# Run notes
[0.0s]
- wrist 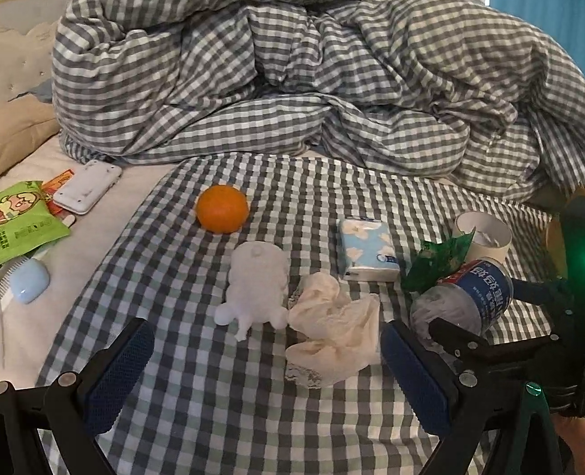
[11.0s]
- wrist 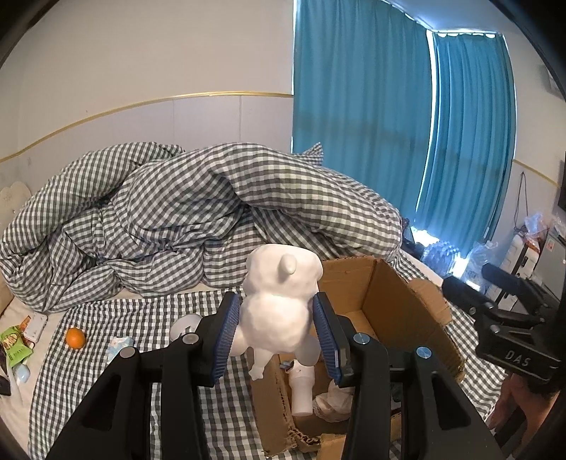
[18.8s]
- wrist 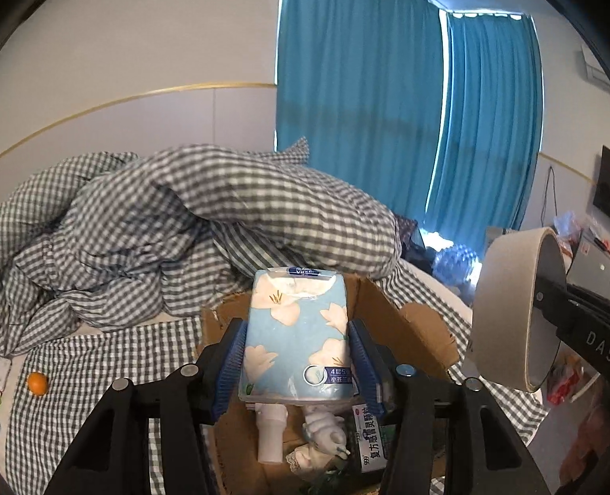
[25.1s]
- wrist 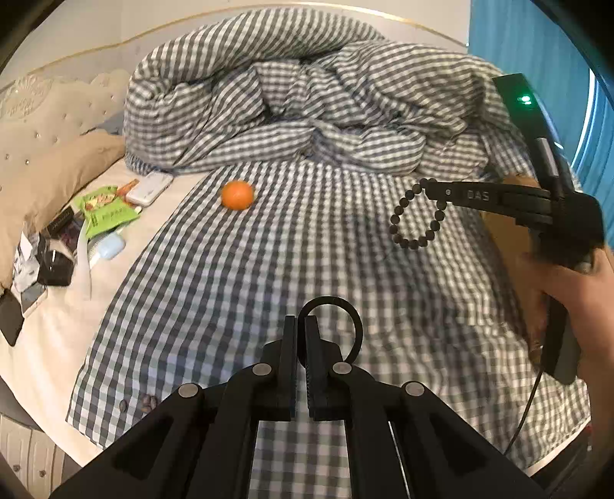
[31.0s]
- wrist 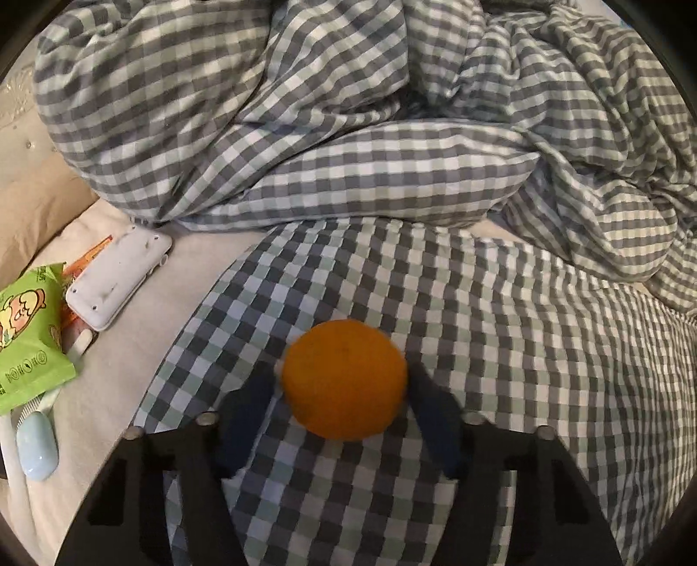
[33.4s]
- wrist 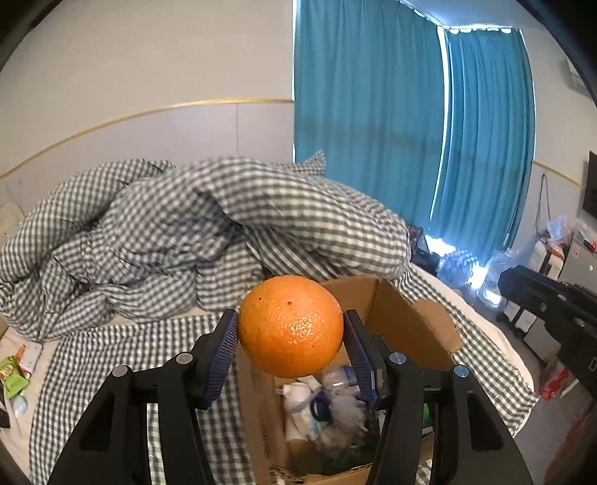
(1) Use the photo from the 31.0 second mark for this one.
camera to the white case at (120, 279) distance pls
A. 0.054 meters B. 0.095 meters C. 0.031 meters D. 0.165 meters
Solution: D
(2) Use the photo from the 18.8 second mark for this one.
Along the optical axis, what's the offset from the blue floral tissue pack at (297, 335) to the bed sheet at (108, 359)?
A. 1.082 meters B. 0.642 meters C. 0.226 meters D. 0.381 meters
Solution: C
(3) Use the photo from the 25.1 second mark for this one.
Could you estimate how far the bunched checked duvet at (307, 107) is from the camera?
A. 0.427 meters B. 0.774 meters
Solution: A
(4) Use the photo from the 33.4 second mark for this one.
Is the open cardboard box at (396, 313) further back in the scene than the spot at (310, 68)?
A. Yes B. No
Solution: B
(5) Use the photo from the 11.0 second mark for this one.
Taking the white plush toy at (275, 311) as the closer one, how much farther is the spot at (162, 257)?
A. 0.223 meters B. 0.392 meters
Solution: B
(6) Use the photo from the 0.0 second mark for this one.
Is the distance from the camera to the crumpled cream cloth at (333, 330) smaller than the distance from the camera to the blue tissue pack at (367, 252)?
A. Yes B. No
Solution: A
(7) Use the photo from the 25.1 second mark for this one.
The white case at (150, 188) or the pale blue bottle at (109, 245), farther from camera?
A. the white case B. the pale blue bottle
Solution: A
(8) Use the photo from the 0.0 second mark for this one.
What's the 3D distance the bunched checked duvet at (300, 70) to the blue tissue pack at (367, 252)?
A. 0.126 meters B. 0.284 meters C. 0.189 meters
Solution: B
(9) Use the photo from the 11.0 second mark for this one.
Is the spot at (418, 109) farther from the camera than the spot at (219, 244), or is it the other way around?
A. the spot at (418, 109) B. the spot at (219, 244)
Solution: A
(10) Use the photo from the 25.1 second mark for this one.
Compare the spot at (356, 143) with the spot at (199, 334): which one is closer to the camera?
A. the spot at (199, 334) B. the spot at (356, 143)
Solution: A
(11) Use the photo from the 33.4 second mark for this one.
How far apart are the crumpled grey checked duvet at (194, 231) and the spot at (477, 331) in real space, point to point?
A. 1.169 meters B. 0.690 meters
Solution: B
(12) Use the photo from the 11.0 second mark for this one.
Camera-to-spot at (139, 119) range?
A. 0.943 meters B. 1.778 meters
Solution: A
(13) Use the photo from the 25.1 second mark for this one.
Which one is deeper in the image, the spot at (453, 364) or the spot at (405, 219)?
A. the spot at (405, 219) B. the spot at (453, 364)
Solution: A
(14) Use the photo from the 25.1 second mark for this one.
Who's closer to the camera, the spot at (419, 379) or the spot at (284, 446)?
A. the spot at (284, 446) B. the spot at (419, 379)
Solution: A
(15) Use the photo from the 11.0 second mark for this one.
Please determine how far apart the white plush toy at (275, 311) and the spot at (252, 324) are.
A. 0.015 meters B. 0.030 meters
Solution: A
